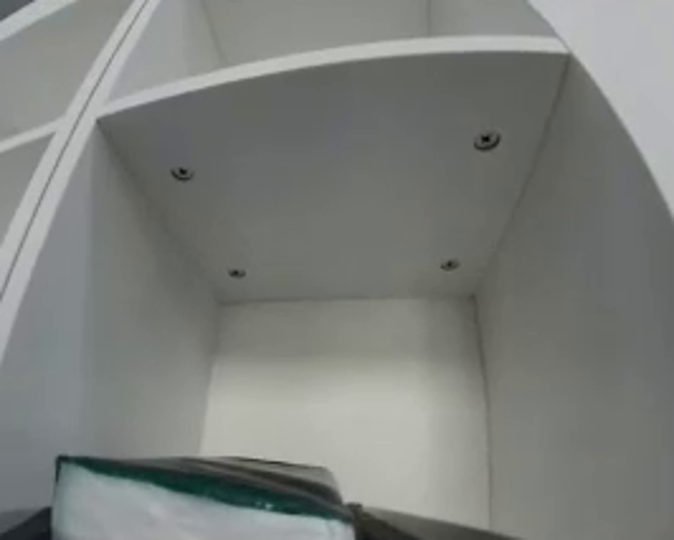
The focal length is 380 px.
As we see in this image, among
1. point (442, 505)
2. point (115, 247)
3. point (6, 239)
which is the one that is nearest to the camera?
point (6, 239)

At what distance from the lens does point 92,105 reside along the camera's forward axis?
0.20 metres

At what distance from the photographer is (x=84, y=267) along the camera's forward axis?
0.17m

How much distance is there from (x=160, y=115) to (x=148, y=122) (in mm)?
10

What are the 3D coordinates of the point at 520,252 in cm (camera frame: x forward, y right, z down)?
(27.5, 12.7, -1.4)

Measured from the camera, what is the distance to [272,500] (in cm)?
6.4

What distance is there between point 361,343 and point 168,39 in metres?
0.32

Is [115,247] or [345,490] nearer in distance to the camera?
[115,247]

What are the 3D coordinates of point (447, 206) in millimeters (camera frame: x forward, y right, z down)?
(273, 75, -43)

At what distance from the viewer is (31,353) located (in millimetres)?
129

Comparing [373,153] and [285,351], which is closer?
[373,153]

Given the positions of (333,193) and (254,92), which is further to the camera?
(333,193)

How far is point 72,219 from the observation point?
165 millimetres

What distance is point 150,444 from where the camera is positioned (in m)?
0.22

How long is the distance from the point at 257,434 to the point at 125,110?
27.8 centimetres

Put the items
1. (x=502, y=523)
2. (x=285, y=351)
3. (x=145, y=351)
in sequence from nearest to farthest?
(x=145, y=351), (x=502, y=523), (x=285, y=351)

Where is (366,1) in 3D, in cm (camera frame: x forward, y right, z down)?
(42.0, 5.0, -30.4)

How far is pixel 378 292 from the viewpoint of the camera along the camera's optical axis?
370mm

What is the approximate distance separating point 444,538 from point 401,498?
257 mm

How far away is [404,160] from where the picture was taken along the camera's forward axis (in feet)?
0.79

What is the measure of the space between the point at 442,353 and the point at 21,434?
1.071 ft

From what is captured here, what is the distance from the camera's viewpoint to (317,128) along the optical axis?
216mm

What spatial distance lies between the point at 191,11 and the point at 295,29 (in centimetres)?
12.9
